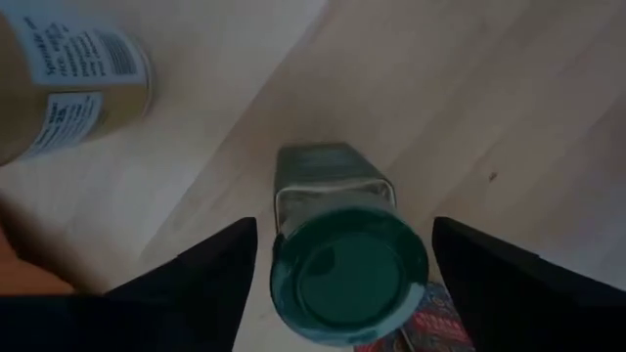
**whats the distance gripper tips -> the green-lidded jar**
26 mm

